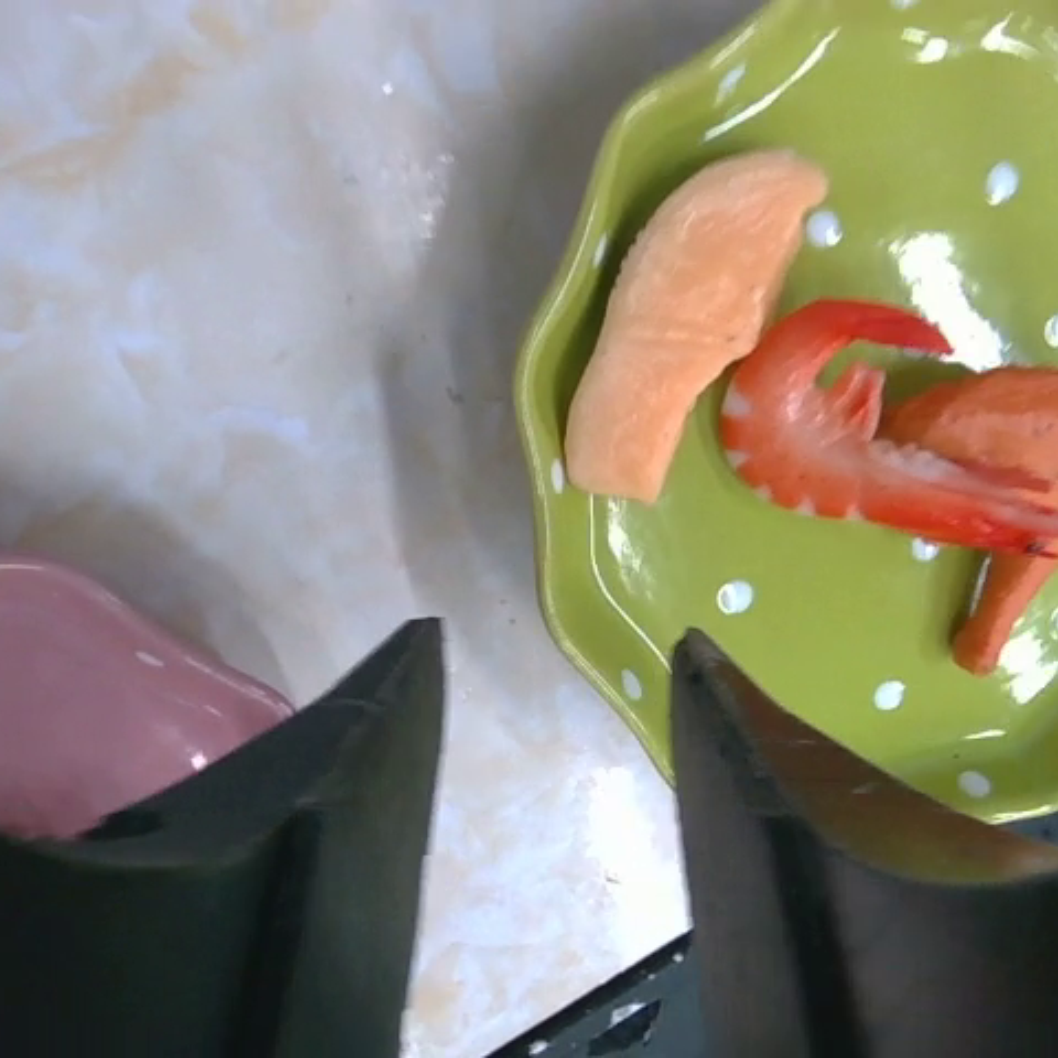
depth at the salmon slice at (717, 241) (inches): 7
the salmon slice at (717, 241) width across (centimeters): 3
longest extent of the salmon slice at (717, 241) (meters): 0.07
